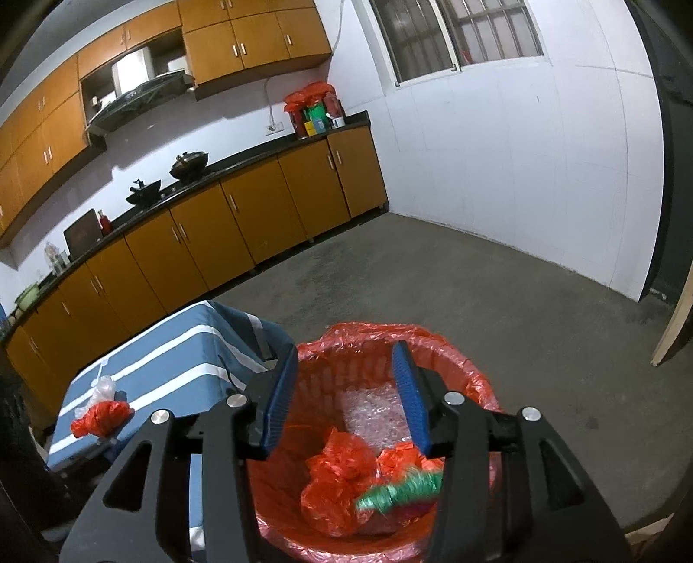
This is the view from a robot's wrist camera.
> At which pixel can you see the blue striped tablecloth, and how far away, in cm?
(182, 347), 42 cm
> Find the depth of the spot at (317, 315). Use a full sentence.
The image puts the spot at (317, 315) at a depth of 127 cm.
